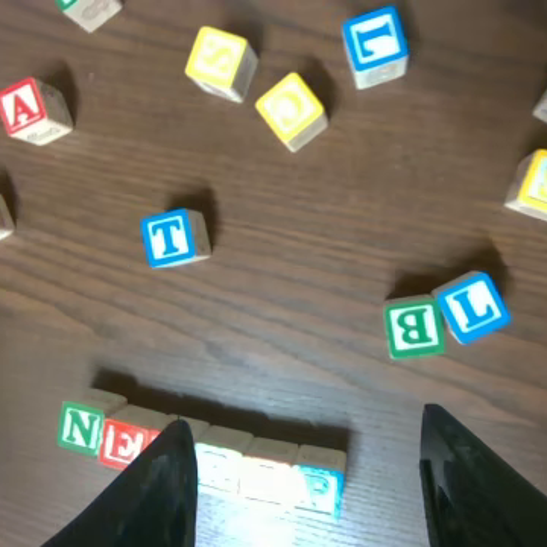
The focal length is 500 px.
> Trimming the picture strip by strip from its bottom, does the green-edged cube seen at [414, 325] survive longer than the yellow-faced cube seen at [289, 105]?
no
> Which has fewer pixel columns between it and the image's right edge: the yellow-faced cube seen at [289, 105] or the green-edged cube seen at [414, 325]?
the green-edged cube
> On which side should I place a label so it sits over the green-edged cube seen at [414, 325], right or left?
right
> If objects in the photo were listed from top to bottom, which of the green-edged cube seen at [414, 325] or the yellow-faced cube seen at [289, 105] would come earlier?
the yellow-faced cube
